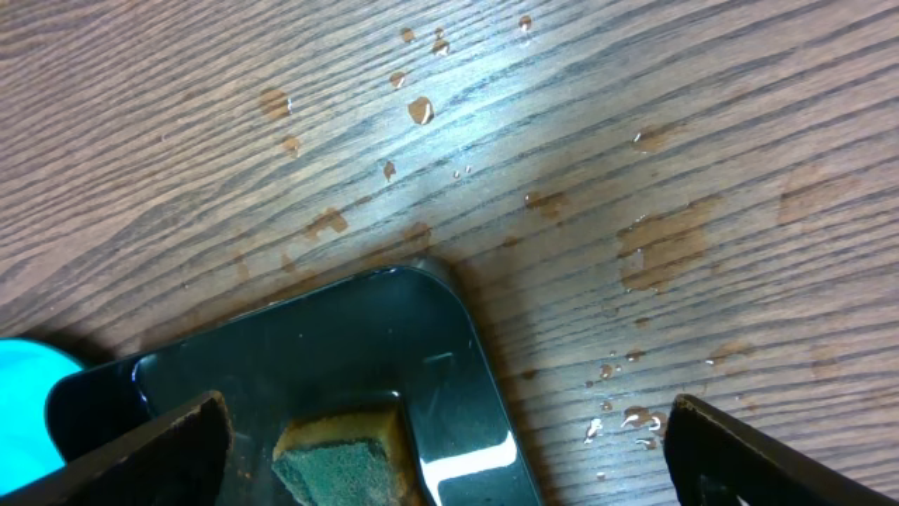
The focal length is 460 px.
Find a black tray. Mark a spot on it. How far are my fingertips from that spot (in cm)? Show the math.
Where the fingertips would meet: at (444, 418), depth ~ 9.5 cm
Black tray: at (370, 342), depth ~ 20.4 cm
Forward = object depth - fingertip depth = 20.4 - 9.5 = 10.9 cm
Right of the fingertips ~ -3.4 cm
Down from the fingertips ~ 0.6 cm
Total distance = sqrt(forward**2 + right**2 + down**2) = sqrt(10.9**2 + (-3.4)**2 + 0.6**2) = 11.4 cm
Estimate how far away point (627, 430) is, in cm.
19.8
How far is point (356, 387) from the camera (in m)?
0.21
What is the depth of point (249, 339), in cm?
21.3
